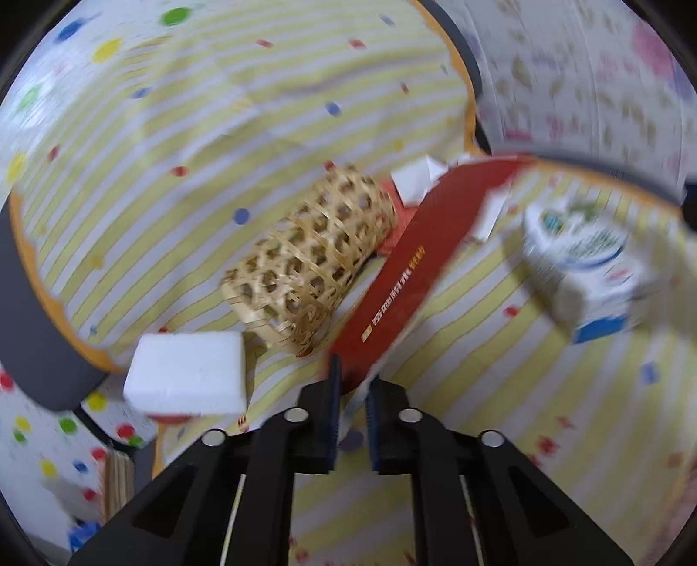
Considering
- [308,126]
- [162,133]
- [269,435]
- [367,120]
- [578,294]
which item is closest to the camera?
[269,435]

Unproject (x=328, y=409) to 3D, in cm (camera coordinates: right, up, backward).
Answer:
(-0.7, -3.7, -8.4)

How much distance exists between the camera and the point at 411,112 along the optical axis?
254 mm

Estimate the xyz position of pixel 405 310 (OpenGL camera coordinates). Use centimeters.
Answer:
(2.1, -0.5, -10.0)

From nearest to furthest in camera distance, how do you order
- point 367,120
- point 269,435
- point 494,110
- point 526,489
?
point 526,489
point 269,435
point 367,120
point 494,110

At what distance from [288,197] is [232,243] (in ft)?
0.215

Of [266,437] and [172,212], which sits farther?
[172,212]

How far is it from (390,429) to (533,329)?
0.391ft

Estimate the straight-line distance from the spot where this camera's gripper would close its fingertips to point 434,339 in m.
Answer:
0.062

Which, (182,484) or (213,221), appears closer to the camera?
(182,484)

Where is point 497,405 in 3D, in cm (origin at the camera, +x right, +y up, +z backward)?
(7.4, -5.5, -11.4)

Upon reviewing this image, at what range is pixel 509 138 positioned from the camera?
1.527ft

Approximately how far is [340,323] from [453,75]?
35.0 cm

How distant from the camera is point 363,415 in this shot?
0.467ft

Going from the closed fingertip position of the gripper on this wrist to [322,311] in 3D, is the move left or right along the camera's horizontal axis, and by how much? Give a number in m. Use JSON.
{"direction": "left", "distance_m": 0.020}

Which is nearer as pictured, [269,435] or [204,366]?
[269,435]

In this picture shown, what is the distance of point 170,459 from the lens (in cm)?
17.8

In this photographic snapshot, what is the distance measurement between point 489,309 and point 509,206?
0.488 ft

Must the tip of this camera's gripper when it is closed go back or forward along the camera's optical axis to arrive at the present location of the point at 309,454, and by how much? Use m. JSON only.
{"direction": "back", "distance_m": 0.066}

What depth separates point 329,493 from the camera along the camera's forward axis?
115 mm

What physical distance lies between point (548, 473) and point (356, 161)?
0.954 feet

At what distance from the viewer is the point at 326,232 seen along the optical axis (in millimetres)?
174

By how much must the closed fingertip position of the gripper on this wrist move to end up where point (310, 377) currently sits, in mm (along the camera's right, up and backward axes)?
(-28, -23, -54)

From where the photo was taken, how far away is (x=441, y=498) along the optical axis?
45mm

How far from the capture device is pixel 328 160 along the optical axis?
233 millimetres

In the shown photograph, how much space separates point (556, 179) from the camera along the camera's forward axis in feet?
0.754

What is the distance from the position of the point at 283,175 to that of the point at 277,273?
104 mm
